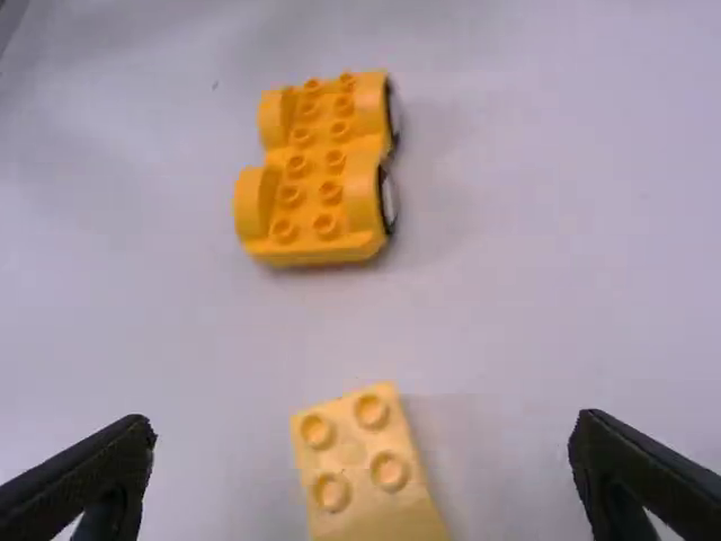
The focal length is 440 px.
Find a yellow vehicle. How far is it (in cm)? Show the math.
Pixel: (319, 205)
Edge pixels: (246, 168), (388, 168)
Span in the image = 388 − 246 = 142 px
True span ≈ 5.7 cm
Depth = focal length × true span ÷ span in the image = 440 × 5.7 ÷ 142 = 17.7 cm
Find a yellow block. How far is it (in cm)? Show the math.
Pixel: (356, 455)
Edge pixels: (306, 498), (419, 459)
Span in the image = √((419 − 306)² + (498 − 459)²) = 120 px
True span ≈ 3.2 cm
Depth = focal length × true span ÷ span in the image = 440 × 3.2 ÷ 120 = 11.7 cm
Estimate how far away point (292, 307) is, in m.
0.177
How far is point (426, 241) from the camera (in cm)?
17.7
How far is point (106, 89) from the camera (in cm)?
30.8
